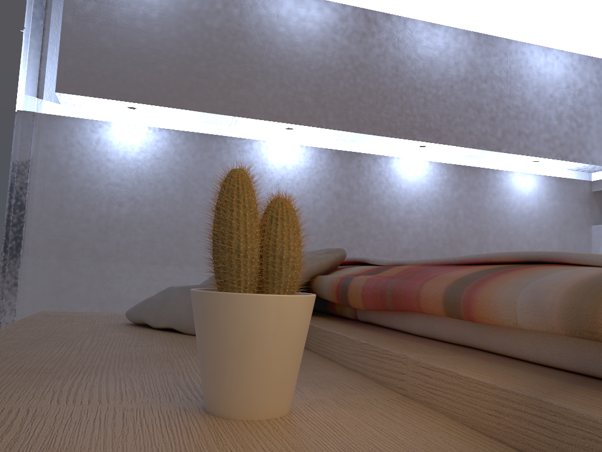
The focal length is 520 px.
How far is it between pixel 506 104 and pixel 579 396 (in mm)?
3555

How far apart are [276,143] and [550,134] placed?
2.01 metres

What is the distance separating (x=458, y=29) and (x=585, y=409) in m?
3.62

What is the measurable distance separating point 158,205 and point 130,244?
11.2 inches

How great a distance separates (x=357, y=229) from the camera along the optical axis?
3502mm

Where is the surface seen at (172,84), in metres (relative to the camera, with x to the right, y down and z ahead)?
(-0.74, -0.81, 2.99)

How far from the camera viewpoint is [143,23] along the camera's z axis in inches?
117

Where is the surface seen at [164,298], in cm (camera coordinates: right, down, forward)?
(-35, 19, 134)

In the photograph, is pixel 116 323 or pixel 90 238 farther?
pixel 90 238

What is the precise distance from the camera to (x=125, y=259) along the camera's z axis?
3051 mm

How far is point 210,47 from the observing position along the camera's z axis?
10.1 feet

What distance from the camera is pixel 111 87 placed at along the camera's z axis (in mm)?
2886

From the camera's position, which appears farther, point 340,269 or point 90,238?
point 90,238

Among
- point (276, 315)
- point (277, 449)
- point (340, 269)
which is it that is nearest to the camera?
point (277, 449)

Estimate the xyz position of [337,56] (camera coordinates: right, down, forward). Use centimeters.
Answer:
(23, -107, 331)

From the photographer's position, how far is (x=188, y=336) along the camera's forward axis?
1213mm

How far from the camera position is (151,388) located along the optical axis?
0.66 metres

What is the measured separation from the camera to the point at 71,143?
301cm

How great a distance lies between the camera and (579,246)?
4.05m

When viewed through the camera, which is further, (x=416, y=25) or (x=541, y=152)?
(x=541, y=152)

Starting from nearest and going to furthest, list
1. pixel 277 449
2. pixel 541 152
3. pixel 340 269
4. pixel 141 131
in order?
1. pixel 277 449
2. pixel 340 269
3. pixel 141 131
4. pixel 541 152

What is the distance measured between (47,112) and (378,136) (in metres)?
1.98

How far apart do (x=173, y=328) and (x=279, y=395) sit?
2.52ft
